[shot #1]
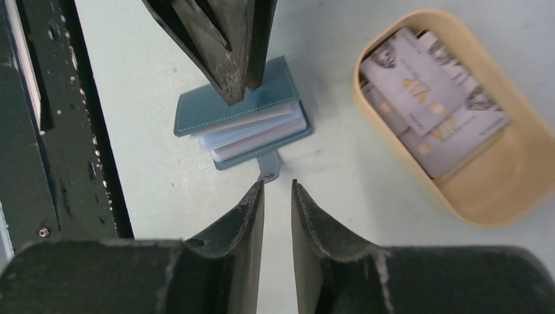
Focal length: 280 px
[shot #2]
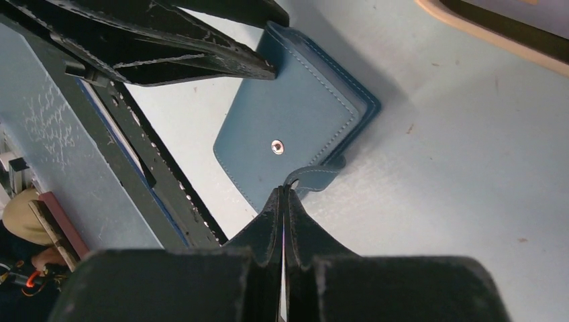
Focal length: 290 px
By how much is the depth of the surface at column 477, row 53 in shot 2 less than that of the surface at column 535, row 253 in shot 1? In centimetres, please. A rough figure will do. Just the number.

14

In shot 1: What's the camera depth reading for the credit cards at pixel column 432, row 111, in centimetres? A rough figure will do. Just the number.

25

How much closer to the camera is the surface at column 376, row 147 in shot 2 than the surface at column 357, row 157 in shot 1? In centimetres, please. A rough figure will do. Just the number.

11

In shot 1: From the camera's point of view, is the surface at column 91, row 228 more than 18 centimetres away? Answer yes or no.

yes

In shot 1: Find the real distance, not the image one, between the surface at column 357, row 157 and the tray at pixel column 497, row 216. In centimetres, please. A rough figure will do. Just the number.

13

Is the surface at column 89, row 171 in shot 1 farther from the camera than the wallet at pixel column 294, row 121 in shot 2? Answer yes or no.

yes

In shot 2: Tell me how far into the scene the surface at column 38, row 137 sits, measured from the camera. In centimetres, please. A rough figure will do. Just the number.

52

